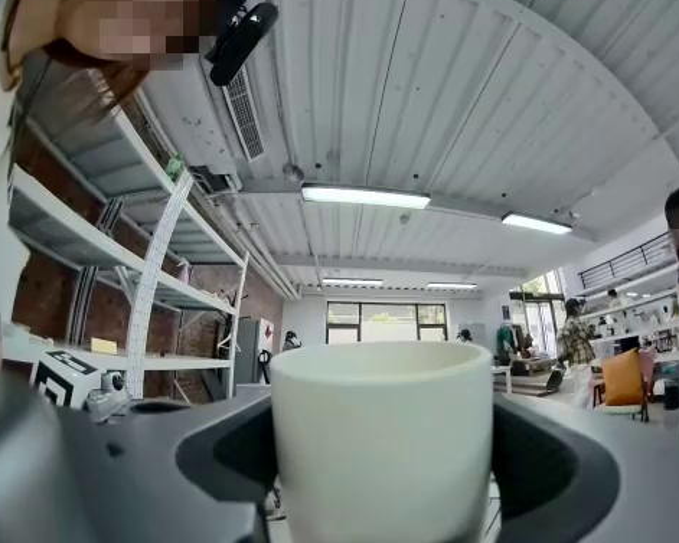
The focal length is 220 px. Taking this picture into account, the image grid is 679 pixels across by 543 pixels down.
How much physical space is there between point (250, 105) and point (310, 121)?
0.520 metres

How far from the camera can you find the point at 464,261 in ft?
13.210

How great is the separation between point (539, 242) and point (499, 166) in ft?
7.813

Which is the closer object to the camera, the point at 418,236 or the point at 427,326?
the point at 418,236

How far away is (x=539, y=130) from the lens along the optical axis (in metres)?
1.301

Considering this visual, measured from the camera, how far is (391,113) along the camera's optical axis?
62.16 inches

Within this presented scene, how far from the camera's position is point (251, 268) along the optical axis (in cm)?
388.3

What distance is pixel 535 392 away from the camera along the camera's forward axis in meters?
2.917

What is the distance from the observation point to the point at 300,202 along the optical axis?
2.778m

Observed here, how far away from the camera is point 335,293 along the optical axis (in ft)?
18.984

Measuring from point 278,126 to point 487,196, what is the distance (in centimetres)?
244.1

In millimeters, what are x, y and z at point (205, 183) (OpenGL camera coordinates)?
(-1375, 889, -2051)

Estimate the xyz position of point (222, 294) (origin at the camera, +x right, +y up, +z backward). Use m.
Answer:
(-1.557, -0.286, -2.804)

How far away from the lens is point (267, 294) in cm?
467.7

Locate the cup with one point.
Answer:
[381, 458]

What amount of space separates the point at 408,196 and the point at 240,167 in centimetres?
182.3

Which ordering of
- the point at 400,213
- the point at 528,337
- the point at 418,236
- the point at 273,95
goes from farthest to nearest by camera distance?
1. the point at 528,337
2. the point at 418,236
3. the point at 400,213
4. the point at 273,95

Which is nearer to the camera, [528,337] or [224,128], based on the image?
[224,128]
